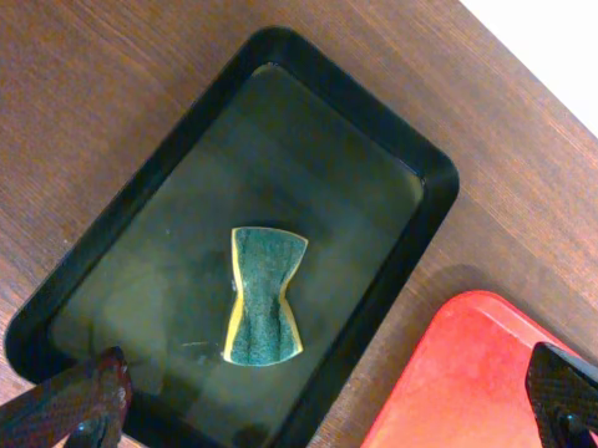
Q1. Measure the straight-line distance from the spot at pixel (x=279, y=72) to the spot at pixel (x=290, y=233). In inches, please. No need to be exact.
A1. 5 inches

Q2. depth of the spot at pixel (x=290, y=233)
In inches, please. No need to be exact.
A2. 12 inches

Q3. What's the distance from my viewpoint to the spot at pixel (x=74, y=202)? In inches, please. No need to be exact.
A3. 11 inches

